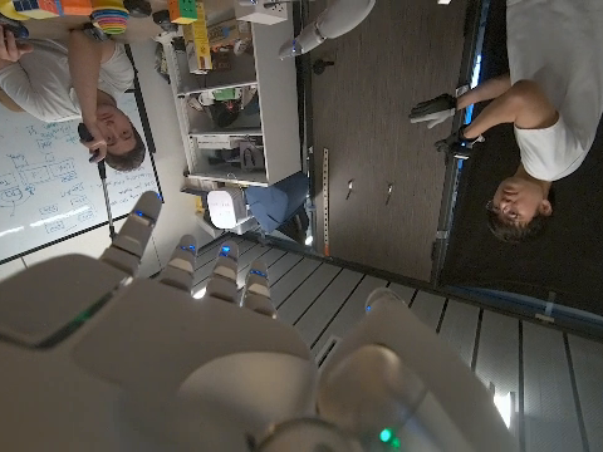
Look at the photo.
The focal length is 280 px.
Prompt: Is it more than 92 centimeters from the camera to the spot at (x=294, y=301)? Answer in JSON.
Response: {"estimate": true}

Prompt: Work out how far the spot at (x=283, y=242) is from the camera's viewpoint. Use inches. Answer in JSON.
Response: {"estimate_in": 103.9}

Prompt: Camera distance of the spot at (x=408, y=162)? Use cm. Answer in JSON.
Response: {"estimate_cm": 181.4}

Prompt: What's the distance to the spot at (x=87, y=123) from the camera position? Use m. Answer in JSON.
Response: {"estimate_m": 0.938}

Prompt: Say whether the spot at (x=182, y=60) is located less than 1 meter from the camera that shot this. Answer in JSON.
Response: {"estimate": false}

